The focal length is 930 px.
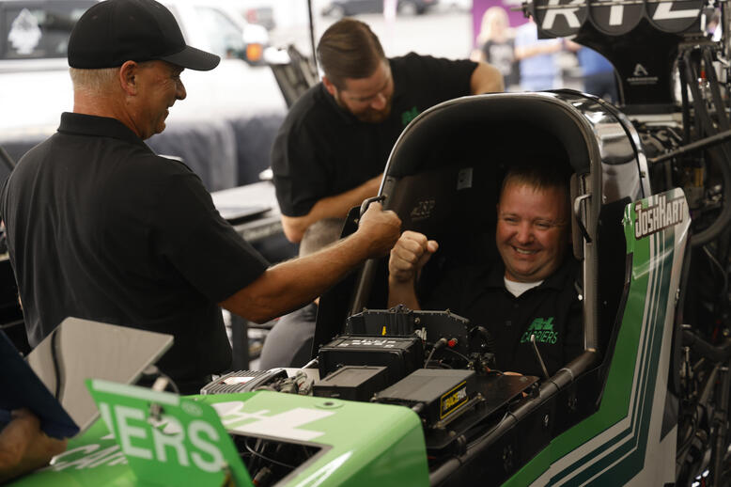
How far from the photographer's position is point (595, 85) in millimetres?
10742

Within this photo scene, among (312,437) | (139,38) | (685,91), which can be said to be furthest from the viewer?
(685,91)

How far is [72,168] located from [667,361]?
71.8 inches

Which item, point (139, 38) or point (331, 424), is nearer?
point (331, 424)

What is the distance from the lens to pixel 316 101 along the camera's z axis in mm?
4031

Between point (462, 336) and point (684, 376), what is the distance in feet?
4.30

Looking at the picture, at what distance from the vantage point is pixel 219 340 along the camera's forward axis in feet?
8.03

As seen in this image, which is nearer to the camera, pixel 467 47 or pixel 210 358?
pixel 210 358

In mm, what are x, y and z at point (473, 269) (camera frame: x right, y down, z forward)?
(363, 87, 3156)

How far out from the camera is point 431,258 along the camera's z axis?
10.7 ft

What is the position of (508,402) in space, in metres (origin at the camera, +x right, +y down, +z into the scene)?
(0.33, 0.36, 2.14)

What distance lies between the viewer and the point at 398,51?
15.8 metres

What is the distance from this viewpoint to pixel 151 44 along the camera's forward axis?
2.29m

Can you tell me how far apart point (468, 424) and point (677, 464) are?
1.53 meters

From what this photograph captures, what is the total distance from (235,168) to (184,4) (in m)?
1.76

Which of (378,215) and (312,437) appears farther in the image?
(378,215)

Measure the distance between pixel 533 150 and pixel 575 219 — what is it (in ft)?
2.27

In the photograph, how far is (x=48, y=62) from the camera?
841 cm

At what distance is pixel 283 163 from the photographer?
4.04m

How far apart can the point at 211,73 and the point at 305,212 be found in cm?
596

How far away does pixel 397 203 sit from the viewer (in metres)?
2.99

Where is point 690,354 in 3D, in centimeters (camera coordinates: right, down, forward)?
(127, 43, 365)

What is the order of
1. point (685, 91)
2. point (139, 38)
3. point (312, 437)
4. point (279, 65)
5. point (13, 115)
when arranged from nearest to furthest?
1. point (312, 437)
2. point (139, 38)
3. point (685, 91)
4. point (279, 65)
5. point (13, 115)
